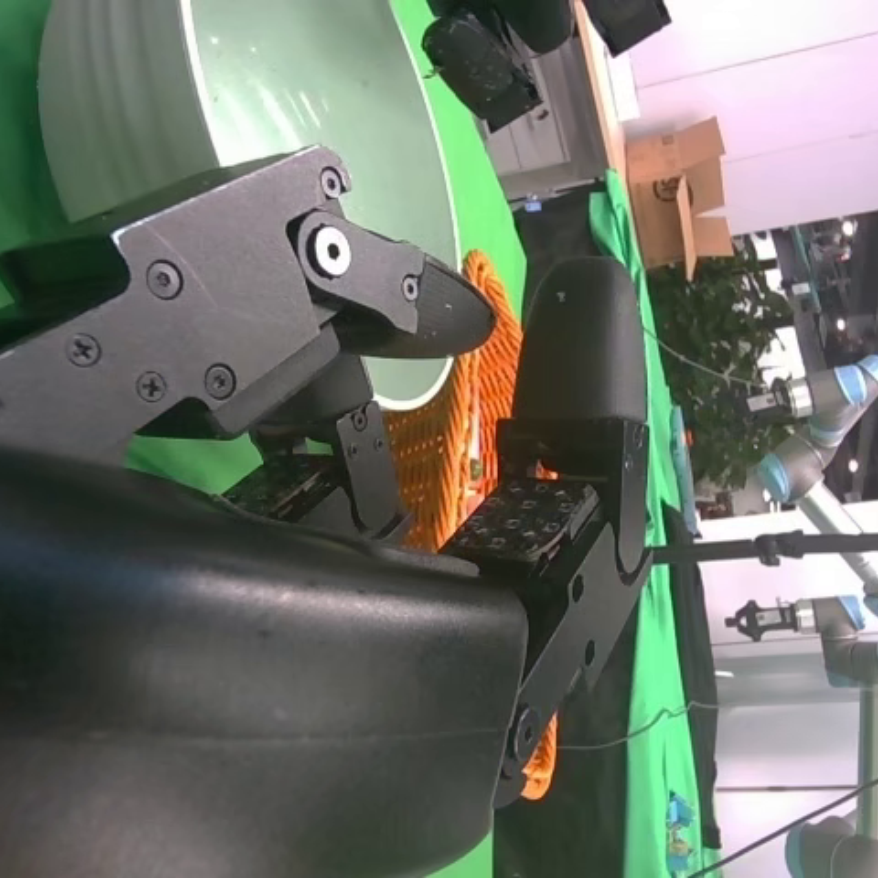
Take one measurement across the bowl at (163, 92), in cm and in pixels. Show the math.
True size ≈ 15.1 cm
Opposite edges: (44, 133), (436, 133)
Size in the image = 436 - 44 = 392 px
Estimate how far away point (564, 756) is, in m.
0.834
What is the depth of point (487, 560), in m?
0.135
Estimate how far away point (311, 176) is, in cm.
11.2
